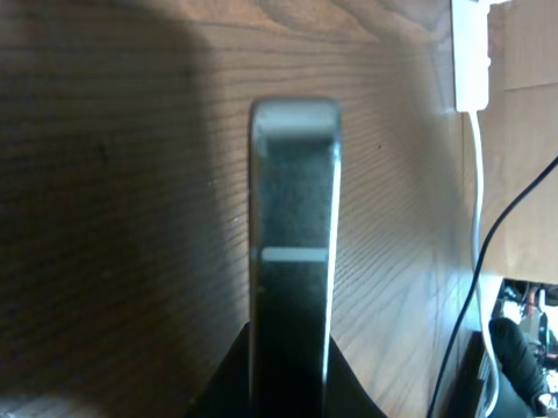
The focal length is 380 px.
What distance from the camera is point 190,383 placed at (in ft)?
0.40

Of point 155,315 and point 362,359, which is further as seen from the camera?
point 362,359

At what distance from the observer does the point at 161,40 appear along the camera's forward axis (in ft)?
0.36

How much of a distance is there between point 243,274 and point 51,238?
0.07m

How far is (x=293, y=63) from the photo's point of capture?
0.531ft

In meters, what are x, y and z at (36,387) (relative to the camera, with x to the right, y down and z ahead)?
(-0.055, 0.040, 0.085)

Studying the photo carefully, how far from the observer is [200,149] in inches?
4.81

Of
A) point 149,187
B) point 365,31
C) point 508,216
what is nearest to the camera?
point 149,187

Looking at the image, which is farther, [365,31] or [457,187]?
[457,187]

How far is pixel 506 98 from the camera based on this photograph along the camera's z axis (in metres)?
0.76

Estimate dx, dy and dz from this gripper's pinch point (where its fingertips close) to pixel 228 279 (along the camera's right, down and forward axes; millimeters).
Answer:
(-18, -9, 39)

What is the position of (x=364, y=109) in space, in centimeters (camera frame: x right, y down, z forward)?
(5.0, -5.8, 22.1)

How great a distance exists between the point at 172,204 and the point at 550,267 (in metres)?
0.93

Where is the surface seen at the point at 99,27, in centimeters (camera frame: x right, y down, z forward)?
(-4.5, -4.6, 9.5)

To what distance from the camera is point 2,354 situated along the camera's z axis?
8.0cm

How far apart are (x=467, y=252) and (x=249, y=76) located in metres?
0.44

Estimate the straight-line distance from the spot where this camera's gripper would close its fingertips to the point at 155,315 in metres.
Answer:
0.04

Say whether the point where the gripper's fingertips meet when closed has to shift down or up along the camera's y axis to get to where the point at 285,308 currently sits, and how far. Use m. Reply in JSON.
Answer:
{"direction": "up", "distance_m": 0.019}

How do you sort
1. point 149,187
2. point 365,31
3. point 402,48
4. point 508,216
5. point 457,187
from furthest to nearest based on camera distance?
point 508,216
point 457,187
point 402,48
point 365,31
point 149,187

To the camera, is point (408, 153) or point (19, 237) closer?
point (19, 237)

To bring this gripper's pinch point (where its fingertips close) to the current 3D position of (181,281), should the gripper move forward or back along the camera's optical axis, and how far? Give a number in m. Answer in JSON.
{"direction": "forward", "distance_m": 0.023}

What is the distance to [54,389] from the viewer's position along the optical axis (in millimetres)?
88

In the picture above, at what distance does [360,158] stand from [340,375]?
0.17 m

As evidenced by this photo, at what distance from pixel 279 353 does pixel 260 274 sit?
14mm

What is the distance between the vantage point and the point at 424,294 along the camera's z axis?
1.098ft

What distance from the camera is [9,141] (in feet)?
0.26
